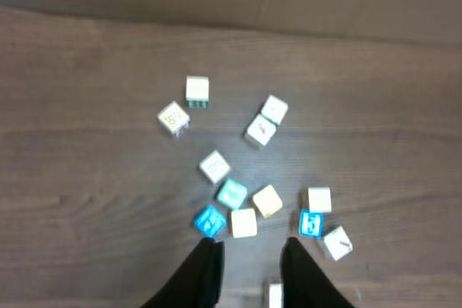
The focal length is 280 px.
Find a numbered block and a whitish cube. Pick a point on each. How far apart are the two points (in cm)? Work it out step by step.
Numbered block: pixel (210, 222), depth ~ 33.9 cm
Whitish cube: pixel (275, 107), depth ~ 38.1 cm
Gap across the image ~ 16.9 cm
Depth gap = 38.1 - 33.9 = 4.2 cm
Straight-line distance = sqrt(gap across the image**2 + depth gap**2) = sqrt(16.9**2 + 4.2**2) = 17.4 cm
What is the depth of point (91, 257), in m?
0.340
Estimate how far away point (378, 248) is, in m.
0.397
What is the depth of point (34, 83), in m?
0.370
